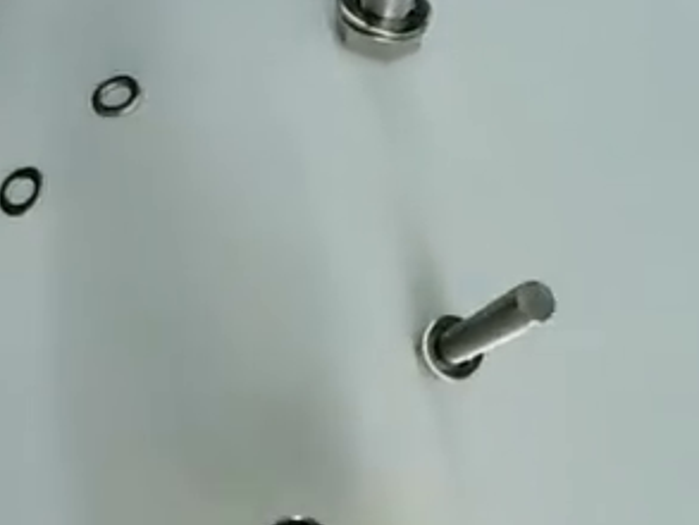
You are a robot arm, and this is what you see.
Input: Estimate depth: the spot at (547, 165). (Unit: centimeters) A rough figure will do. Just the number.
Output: 18
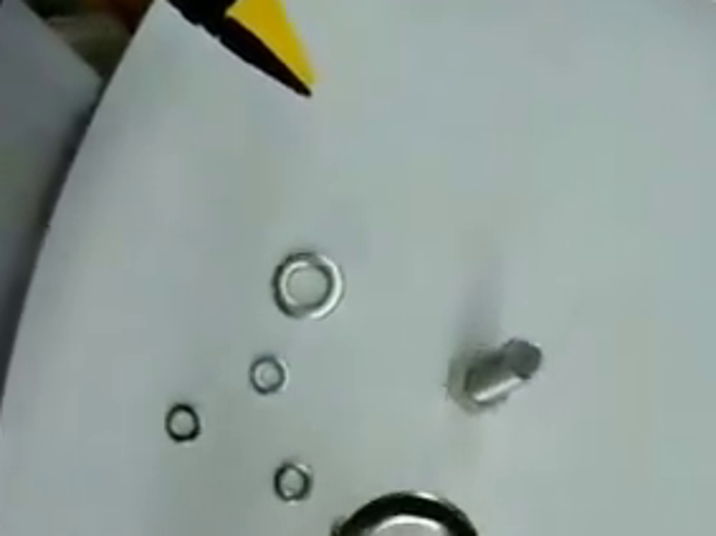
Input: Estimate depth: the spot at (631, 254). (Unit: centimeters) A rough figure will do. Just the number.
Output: 30
